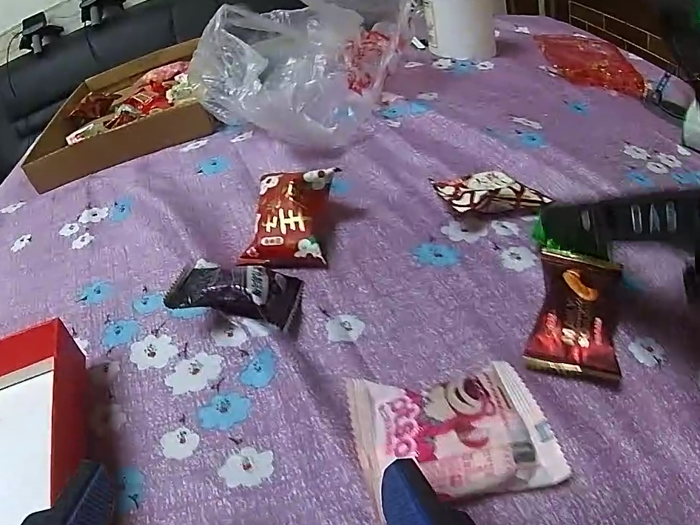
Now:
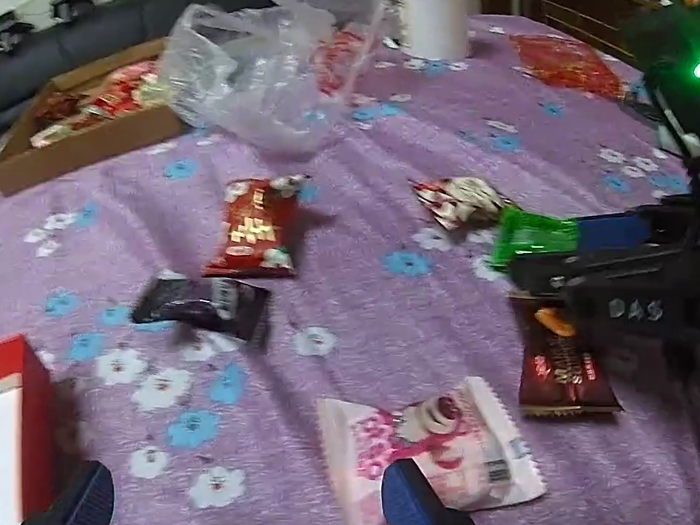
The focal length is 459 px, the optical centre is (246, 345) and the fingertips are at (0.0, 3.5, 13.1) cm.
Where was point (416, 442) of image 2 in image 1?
[443, 421]
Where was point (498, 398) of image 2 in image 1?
[524, 383]
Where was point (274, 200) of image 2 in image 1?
[305, 192]
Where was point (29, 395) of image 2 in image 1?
[62, 380]
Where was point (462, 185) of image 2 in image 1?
[485, 179]
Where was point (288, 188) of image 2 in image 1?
[319, 180]
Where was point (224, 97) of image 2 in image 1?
[256, 94]
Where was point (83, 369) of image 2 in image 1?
[116, 354]
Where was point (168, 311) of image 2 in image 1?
[202, 297]
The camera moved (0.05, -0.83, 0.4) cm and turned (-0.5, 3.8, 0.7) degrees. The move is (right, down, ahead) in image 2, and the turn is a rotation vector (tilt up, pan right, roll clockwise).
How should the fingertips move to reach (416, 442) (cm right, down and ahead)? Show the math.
Same point in image 1: (443, 421)
Lens distortion: large, but it mostly cancels out here
With the camera's turn undone = (443, 421) rotated by (0.5, -3.8, -0.7) degrees = (409, 413)
Shift in y = 413 - 442 = -29 px
Pixels from centre = 413 - 345 = 68 px
Depth = (focal length * move down - pixels from centre * move ahead) / shift = (459 * (-0.83) - 68 * 0.4) / (-29) = (-380.97 - 27.2) / (-29) = -408.17 / (-29) = 14.1 cm
Right of the camera: about 5.6 cm
Down from the camera: about 3.2 cm
Offset = (right, down, depth) - fingertips = (5.6, 3.2, 14.1) - (0.0, 3.5, 13.1) = (5.6, -0.3, 1.0) cm
Would the fingertips close on that exact spot? no
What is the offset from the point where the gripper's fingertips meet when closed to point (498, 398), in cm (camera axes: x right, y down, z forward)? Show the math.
Same point in image 1: (524, 383)
Lens distortion: too large to triangulate
Depth by eye: about 15.3 cm
Right of the camera: about 9.5 cm
Down from the camera: about 2.0 cm
Offset = (right, down, depth) - fingertips = (9.5, 2.0, 15.3) - (0.0, 3.5, 13.1) = (9.5, -1.5, 2.2) cm
Would the fingertips close on that exact spot? no
